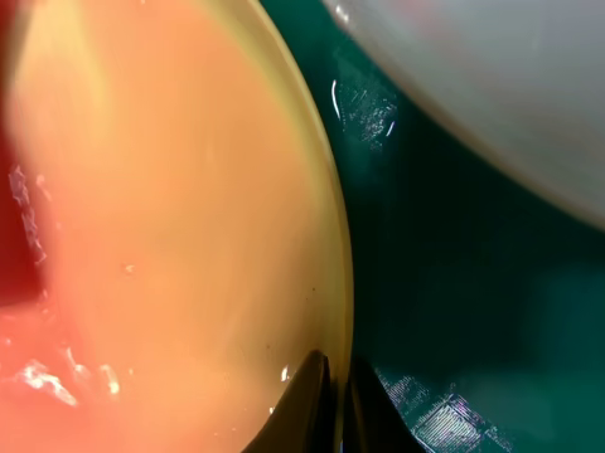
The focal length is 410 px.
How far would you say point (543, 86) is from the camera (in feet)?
0.27

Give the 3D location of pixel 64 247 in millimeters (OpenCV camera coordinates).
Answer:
(-72, 6, 130)

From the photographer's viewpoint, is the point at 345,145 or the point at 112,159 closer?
the point at 345,145

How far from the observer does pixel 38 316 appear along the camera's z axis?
138 mm

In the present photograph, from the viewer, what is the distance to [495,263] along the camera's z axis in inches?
3.61

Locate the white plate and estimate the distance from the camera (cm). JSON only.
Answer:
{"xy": [565, 102], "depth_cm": 8.2}

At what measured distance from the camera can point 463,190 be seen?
0.09 metres

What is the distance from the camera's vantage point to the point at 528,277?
0.09m

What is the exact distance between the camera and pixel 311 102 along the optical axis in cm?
9.9

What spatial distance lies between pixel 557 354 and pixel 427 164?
5.4cm

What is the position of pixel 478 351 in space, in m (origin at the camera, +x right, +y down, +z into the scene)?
(0.043, 0.030, 0.096)

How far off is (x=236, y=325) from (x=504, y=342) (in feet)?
0.22

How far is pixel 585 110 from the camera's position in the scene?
0.267 ft

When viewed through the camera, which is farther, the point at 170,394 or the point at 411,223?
the point at 170,394

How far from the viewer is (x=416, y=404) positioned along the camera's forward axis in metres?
0.10

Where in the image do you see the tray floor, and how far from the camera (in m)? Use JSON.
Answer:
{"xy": [488, 316], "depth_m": 0.094}

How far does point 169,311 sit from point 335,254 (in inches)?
2.05

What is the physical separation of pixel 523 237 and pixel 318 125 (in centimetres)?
5.5
